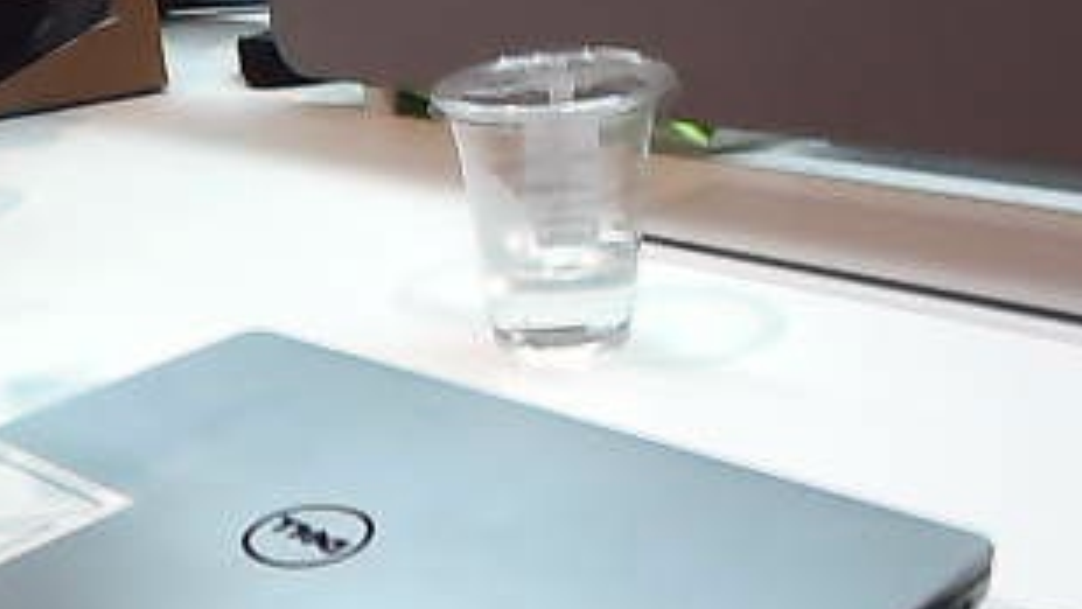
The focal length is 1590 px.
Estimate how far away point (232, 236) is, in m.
0.841
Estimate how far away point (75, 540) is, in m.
0.489
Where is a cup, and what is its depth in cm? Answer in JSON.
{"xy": [548, 120], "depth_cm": 59.1}
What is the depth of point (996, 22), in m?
0.727
